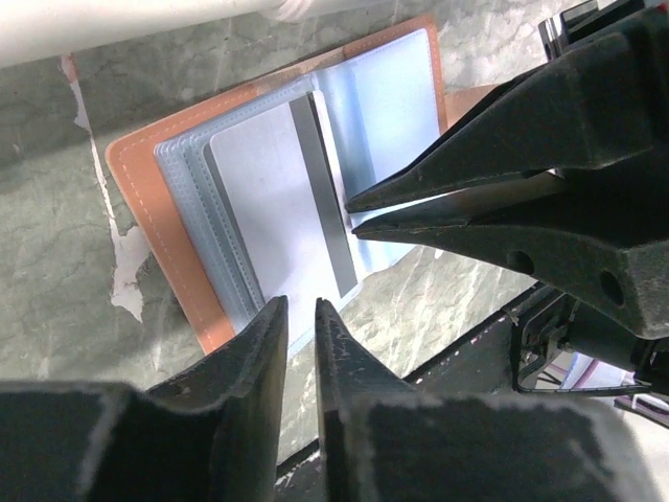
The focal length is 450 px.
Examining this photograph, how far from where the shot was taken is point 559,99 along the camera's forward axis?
88 millimetres

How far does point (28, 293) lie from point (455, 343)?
0.857ft

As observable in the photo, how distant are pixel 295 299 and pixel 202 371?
0.321 feet

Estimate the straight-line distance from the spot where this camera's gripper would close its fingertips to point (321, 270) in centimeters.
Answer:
4.1

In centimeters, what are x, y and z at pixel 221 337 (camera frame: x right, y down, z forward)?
(-4.3, 3.3, 17.1)

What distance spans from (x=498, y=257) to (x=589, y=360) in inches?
18.48

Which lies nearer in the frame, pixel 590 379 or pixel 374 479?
pixel 374 479

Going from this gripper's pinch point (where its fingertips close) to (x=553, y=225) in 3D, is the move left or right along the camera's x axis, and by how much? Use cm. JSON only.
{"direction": "right", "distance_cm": 6.5}

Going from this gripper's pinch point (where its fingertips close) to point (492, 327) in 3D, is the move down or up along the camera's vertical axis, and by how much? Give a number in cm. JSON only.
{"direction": "down", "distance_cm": 3.9}

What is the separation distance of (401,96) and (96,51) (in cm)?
12.7

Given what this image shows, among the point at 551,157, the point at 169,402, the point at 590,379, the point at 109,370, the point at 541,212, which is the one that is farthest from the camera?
the point at 590,379

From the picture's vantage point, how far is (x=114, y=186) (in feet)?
0.453

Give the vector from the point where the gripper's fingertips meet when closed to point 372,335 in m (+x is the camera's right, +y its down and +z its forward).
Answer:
(0.031, 0.027, 0.095)

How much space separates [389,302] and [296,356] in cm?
6.5

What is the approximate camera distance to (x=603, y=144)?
83 millimetres

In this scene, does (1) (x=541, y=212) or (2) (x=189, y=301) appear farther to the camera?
(2) (x=189, y=301)

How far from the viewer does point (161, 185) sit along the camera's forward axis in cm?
14.3

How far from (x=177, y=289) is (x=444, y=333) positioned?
0.637 ft

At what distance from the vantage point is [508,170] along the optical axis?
115mm

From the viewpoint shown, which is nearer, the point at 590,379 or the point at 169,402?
the point at 169,402

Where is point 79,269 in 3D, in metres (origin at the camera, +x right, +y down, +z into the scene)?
(-0.079, 0.006, 0.137)

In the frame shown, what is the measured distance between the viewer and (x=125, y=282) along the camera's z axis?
0.148 metres

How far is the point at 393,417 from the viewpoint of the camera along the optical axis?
0.108 feet

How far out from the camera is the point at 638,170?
10.0 cm

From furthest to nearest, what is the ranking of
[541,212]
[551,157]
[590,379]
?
[590,379] → [541,212] → [551,157]

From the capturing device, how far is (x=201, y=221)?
14.6 cm

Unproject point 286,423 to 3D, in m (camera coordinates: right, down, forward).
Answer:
(-0.023, 0.083, 0.216)
